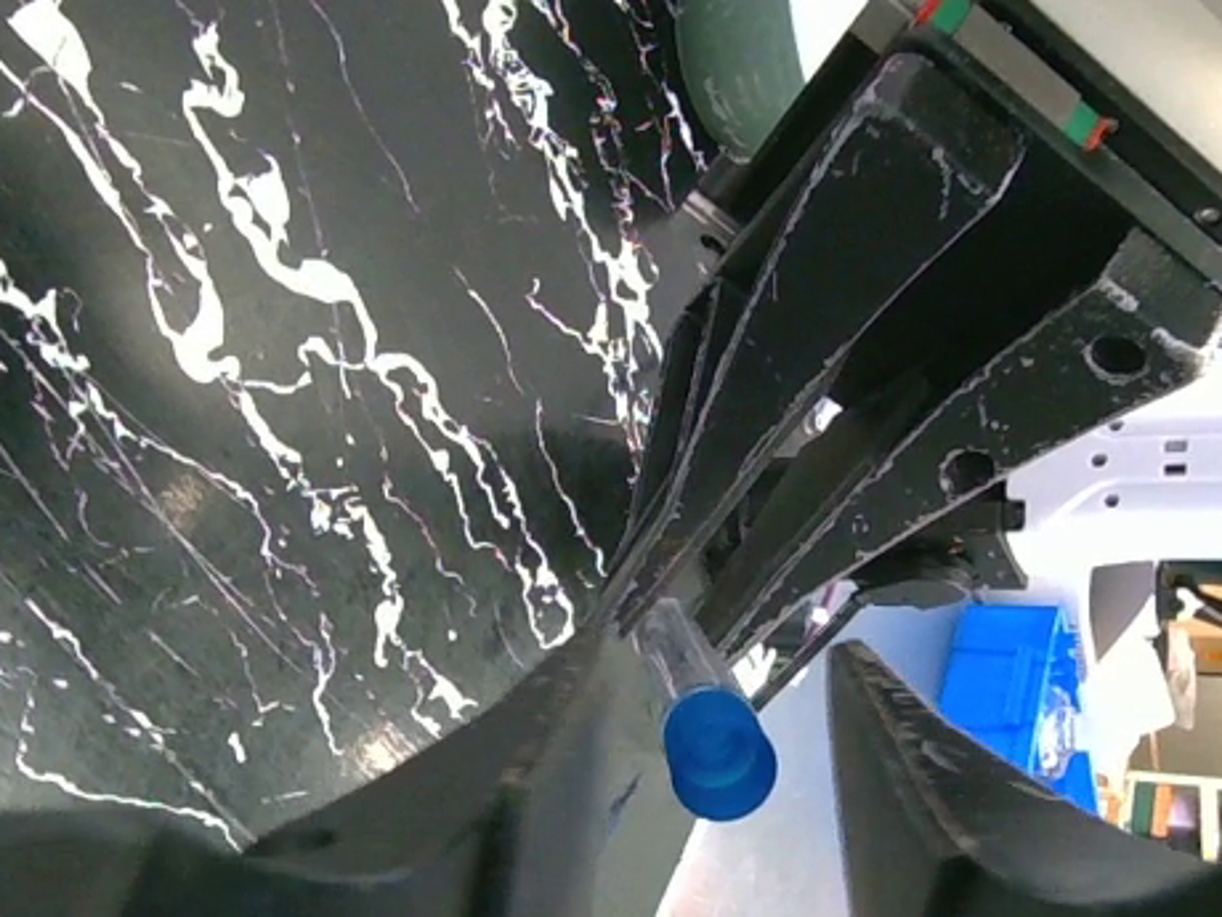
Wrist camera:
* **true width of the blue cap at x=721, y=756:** 1.2 centimeters
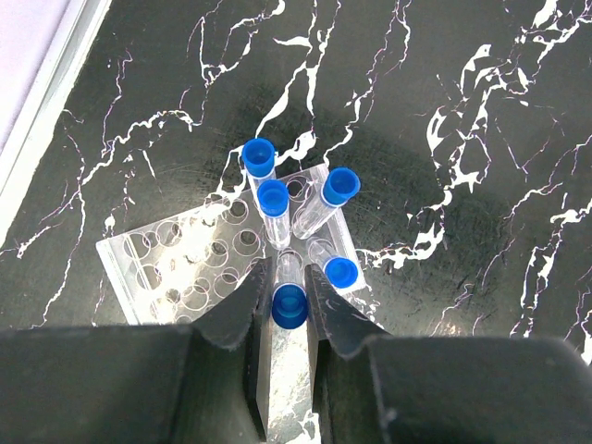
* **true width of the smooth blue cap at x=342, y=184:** 1.6 centimeters
